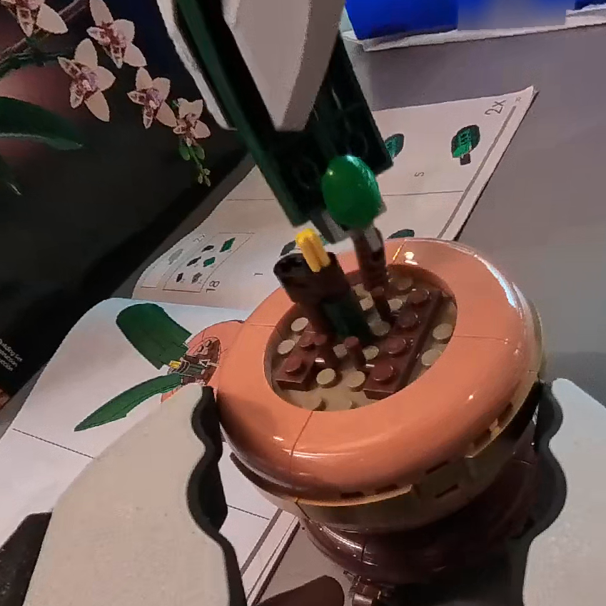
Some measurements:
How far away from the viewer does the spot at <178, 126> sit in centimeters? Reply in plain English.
Close to 39.7 centimetres.
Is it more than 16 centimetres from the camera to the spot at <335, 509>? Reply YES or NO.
NO
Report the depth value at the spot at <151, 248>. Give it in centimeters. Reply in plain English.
38.8 centimetres, roughly.
